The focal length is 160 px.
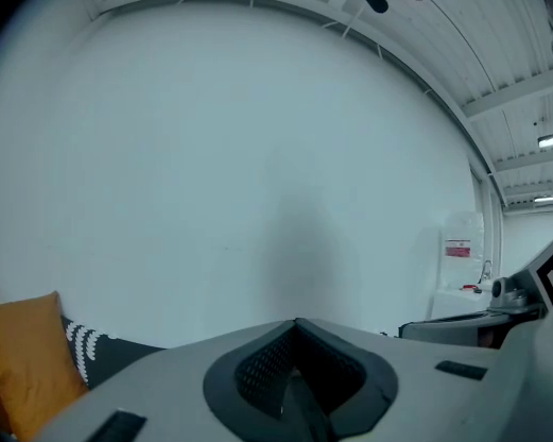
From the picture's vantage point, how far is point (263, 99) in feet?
1.976

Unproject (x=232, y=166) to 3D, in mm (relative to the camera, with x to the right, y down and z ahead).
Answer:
(-150, -187, 540)

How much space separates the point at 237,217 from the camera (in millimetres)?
521

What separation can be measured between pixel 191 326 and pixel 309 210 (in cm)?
57.4

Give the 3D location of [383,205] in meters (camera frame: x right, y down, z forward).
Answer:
(0.510, -0.084, 0.668)

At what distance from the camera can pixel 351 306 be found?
1.860 ft

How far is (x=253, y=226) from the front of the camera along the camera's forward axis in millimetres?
528

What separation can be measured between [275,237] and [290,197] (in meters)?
0.154

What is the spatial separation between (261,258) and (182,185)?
1.163 feet

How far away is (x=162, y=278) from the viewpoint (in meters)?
0.444

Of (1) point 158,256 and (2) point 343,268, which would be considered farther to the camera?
(2) point 343,268

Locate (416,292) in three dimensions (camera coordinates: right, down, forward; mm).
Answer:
(810, 409, 665)

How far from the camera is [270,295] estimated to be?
509mm

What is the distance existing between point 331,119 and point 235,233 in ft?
2.170

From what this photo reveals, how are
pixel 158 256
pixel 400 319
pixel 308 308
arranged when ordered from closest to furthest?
pixel 158 256
pixel 308 308
pixel 400 319

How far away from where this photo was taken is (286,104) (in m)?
0.622

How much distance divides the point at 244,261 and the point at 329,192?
40.9 cm

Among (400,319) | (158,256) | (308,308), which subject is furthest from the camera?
(400,319)

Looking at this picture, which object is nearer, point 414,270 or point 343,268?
point 343,268

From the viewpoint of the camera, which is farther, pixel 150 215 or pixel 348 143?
pixel 348 143

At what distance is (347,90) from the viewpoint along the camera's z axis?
2.395ft

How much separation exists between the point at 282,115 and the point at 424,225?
3.236 feet

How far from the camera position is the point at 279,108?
2.007 ft
